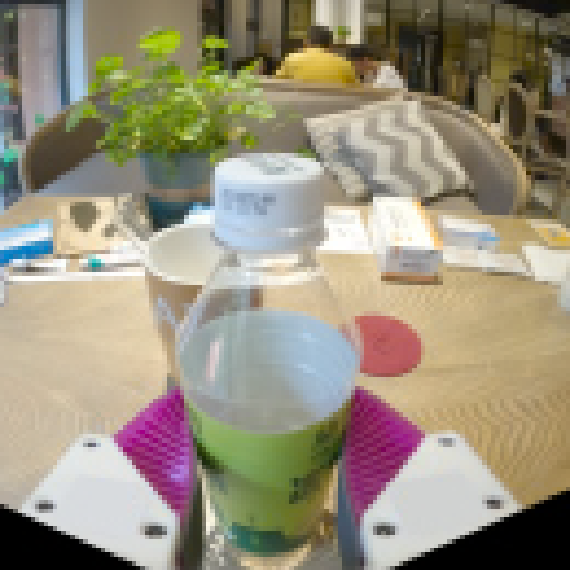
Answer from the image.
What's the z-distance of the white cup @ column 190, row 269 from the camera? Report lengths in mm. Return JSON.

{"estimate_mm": 312}

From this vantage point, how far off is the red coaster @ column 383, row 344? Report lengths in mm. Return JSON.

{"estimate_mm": 381}

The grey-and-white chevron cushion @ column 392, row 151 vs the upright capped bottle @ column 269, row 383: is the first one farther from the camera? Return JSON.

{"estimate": true}

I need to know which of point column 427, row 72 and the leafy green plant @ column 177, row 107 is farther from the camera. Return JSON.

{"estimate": "point column 427, row 72"}

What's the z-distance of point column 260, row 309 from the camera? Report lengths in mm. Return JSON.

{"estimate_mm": 92}

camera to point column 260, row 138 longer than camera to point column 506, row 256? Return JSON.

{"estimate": true}

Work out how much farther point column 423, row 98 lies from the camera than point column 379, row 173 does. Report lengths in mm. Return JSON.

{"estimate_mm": 202}

